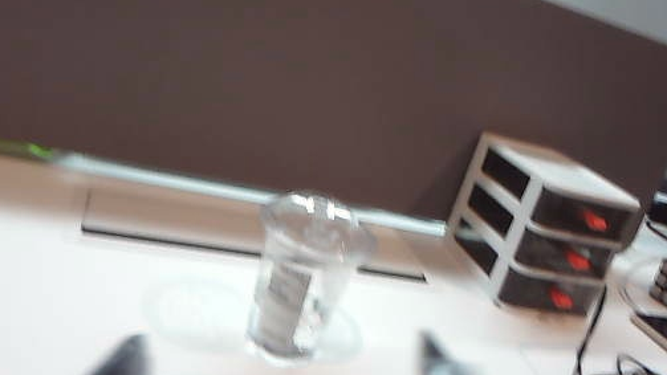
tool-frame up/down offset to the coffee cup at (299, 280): down: 9.5 in
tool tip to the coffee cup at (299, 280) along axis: 10.4 in
